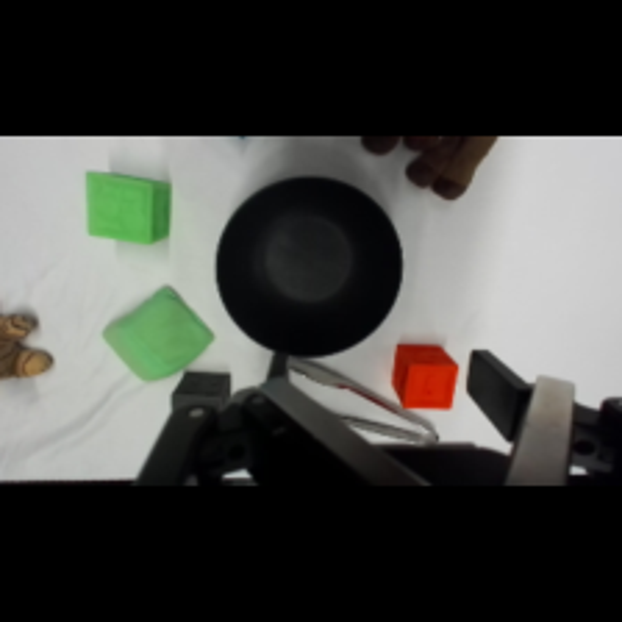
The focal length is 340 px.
**Question:** On a crowded shelf, which would be harder to squeeze into a gap, the red cube near (423, 376) or the black bowl near (309, 267)?
**Answer:** the black bowl

**Question:** For someone looking through this camera's viewfinder, is the red cube near (423, 376) on their right or left?
**Answer:** right

**Question:** Project the centers of the red cube near (423, 376) and the green cube near (120, 209) onto the image's horizontal axis. Which end of the resulting interval, right or left, comes from the green cube near (120, 209)?
**Answer:** left

**Question:** Which would take more wrapping paper to cover completely, the red cube near (423, 376) or the black bowl near (309, 267)?
**Answer:** the black bowl

